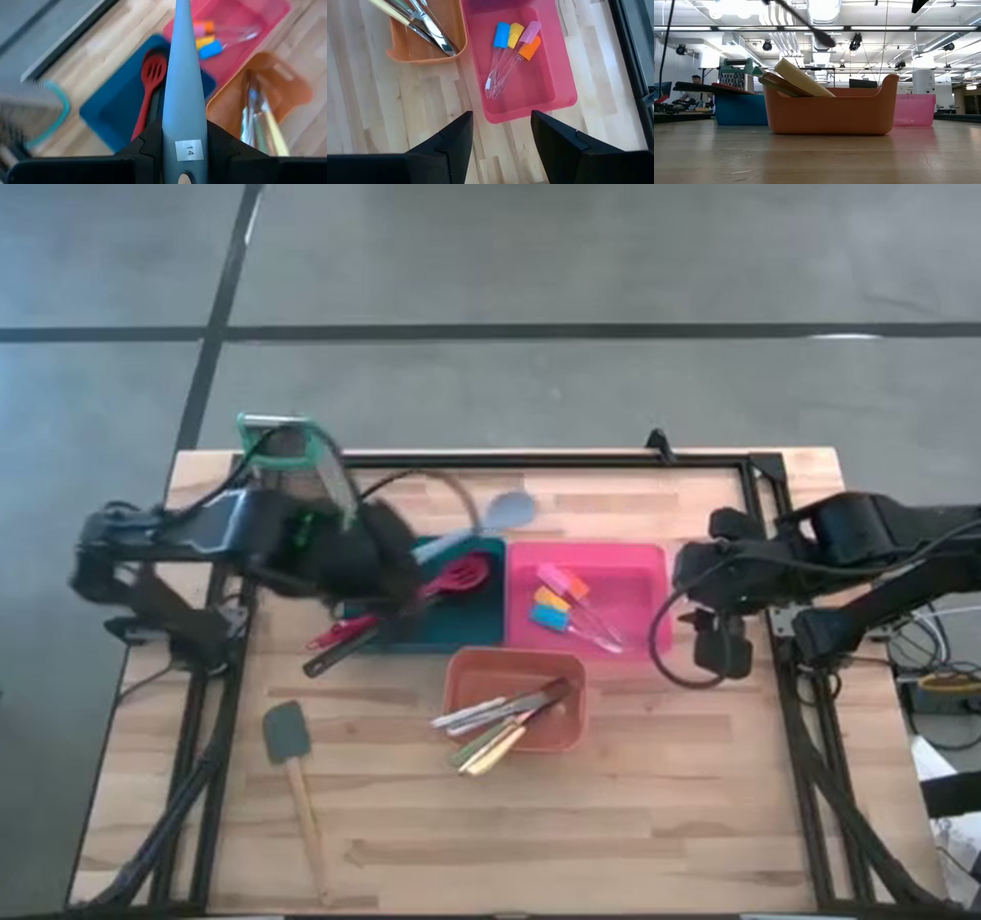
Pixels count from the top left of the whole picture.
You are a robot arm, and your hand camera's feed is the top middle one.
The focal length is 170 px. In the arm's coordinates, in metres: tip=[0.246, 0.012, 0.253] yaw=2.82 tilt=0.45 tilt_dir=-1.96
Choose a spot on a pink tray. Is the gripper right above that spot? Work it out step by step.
Pink tray: pixel (551, 76)
Spot straight below the gripper: (490, 109)
Error right in the image ~ 0.144 m
Error up in the image ~ 0.075 m
Image right, in the arm's axes = (cos(yaw), sin(yaw)) = (cos(2.82), sin(2.82)) = (-0.949, 0.316)
Image up, in the arm's axes = (-sin(yaw), cos(yaw)) = (-0.316, -0.949)
Move = error right * image right + error up * image up = 0.144 * (-0.949, 0.316) + 0.075 * (-0.316, -0.949) = (-0.160, -0.026) m
Target = tip + move = (0.246, 0.012) + (-0.160, -0.026) = (0.086, -0.014) m
Length of the move = sqrt((-0.160)**2 + (-0.026)**2) = 0.162 m
Lined up (within 0.02 m)? 0.162 >= 0.02, so no
